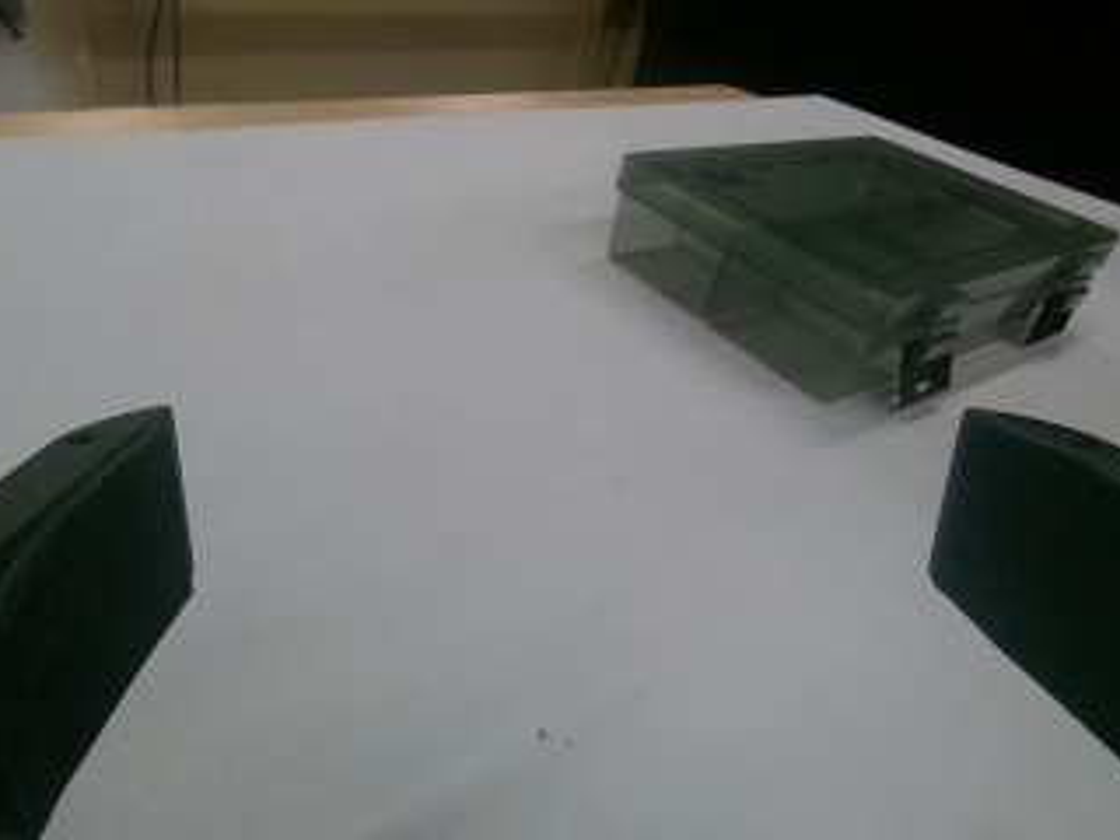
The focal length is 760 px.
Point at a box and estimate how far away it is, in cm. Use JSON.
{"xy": [859, 246], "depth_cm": 29.4}
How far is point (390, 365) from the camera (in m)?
0.256
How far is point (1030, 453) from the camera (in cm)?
8.4
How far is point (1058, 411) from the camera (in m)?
0.303
